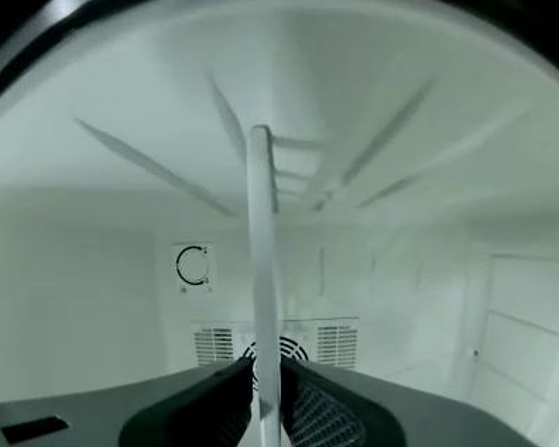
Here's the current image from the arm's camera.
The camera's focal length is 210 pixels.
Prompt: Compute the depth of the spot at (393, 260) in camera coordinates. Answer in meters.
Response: About 0.228m.

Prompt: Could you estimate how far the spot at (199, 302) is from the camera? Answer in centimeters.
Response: 22.4cm.

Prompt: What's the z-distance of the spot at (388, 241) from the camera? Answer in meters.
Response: Approximately 0.230m.

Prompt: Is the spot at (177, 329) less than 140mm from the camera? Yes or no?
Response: No.

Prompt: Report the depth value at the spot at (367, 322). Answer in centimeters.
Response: Around 22.1cm.

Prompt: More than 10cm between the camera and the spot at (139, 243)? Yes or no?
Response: Yes.

